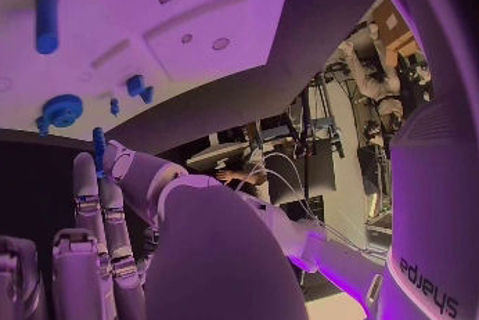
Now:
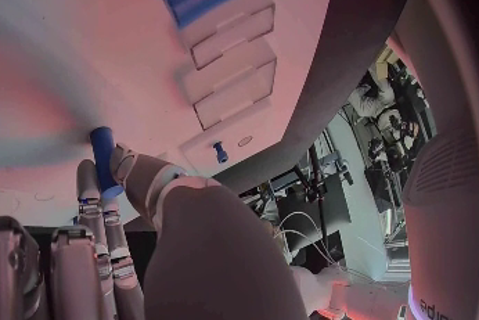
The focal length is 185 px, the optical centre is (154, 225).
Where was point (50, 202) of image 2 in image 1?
[10, 94]
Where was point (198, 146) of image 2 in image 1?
[164, 34]
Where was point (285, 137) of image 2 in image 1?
[272, 63]
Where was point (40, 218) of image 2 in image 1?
[3, 115]
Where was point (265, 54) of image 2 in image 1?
out of view
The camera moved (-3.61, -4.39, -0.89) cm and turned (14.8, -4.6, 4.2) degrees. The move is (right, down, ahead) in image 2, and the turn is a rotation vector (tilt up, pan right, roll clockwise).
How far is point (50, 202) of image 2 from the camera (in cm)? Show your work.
Match in image 1: (10, 94)
Lens distortion: too large to triangulate
Estimated depth ≈ 20.6 cm
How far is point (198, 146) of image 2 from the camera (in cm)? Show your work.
Match in image 1: (164, 34)
Lens distortion: too large to triangulate
Estimated depth ≈ 19.9 cm
